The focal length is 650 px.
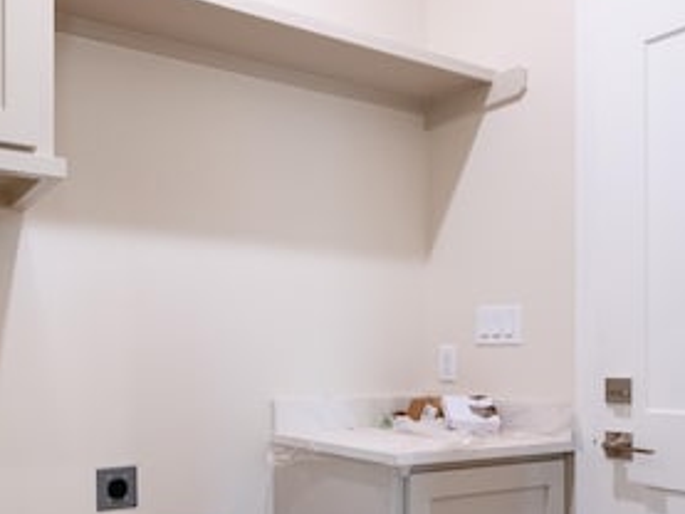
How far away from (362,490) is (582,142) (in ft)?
3.79

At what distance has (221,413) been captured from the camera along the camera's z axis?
1896mm

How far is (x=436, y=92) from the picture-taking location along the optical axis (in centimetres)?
249

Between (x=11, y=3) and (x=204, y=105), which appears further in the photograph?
(x=204, y=105)

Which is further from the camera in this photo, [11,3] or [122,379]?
[122,379]

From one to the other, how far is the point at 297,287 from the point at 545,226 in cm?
76

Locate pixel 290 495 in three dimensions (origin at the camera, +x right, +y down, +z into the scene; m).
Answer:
(-0.16, 0.72, 1.90)

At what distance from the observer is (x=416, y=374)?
2405mm

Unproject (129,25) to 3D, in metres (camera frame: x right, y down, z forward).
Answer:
(-0.61, -0.64, 1.83)

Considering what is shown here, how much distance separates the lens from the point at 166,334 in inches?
71.4

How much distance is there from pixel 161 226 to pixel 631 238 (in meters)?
1.25

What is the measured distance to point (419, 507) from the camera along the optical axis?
5.27ft

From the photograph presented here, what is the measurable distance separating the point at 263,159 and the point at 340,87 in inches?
16.1

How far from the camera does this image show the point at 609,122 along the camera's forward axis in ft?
6.61

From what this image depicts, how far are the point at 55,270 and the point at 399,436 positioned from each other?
1087mm

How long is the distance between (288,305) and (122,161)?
0.68 m

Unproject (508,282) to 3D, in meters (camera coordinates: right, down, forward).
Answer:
(0.49, 0.10, 2.25)

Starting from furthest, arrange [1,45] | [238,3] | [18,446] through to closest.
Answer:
[238,3]
[18,446]
[1,45]

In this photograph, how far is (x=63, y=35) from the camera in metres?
1.72

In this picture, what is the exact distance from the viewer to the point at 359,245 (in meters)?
2.32

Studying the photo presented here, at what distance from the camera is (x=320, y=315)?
7.14 feet

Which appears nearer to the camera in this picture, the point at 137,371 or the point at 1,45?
the point at 1,45

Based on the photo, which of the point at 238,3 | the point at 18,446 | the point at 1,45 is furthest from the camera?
the point at 238,3
